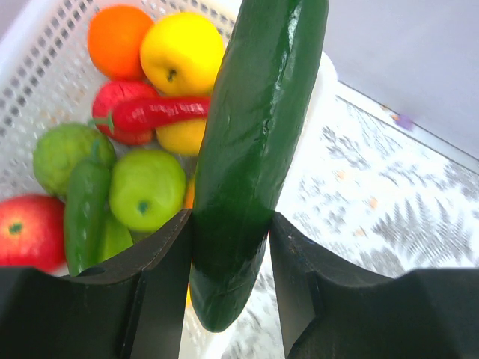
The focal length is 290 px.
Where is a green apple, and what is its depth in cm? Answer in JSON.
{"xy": [148, 179], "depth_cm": 26.2}
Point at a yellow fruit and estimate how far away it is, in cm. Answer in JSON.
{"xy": [180, 137], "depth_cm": 27.5}
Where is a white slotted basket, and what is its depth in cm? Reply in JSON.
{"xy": [50, 81], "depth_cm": 28.1}
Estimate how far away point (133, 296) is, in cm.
6.2
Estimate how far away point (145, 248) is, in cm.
9.3
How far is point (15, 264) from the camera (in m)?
0.245
